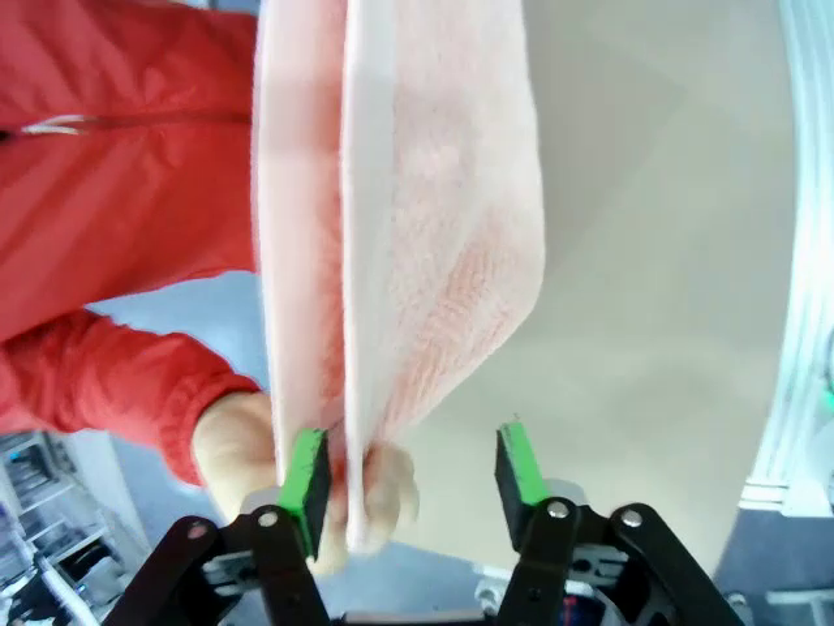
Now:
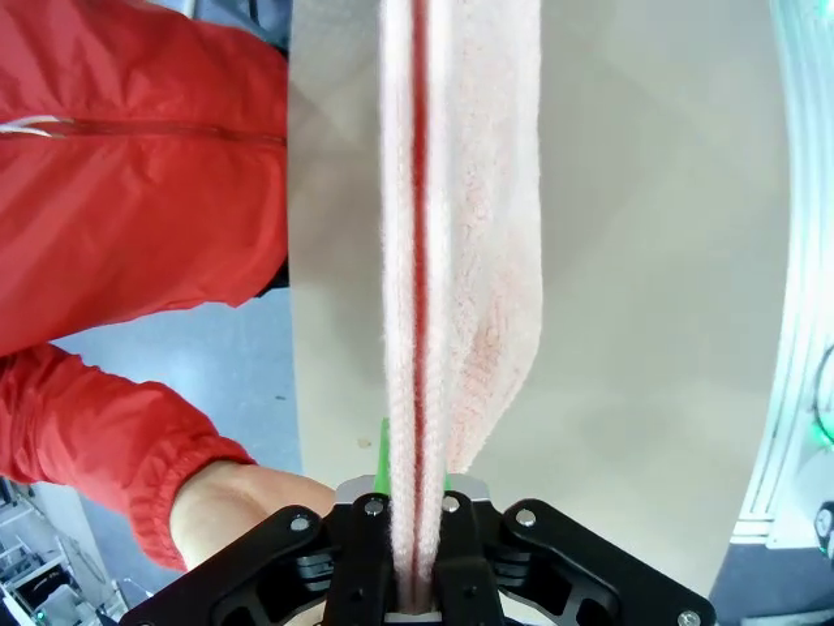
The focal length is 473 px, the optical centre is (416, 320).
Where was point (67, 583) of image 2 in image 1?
[109, 555]
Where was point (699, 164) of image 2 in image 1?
[697, 128]
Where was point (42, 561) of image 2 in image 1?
[84, 535]
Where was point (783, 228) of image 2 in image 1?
[785, 191]
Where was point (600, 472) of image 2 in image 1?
[608, 429]
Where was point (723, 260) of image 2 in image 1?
[725, 221]
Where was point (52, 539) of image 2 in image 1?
[94, 513]
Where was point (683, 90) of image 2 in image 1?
[680, 56]
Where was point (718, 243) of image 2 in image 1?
[719, 205]
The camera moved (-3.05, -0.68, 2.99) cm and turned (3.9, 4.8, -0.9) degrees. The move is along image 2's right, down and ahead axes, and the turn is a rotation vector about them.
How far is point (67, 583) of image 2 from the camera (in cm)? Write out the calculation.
In image 1: (109, 555)
Lens distortion: too large to triangulate
Estimated depth ~ 309.9 cm
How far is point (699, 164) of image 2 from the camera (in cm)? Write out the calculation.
In image 1: (697, 128)
Lens distortion: too large to triangulate
Estimated depth ~ 40.9 cm
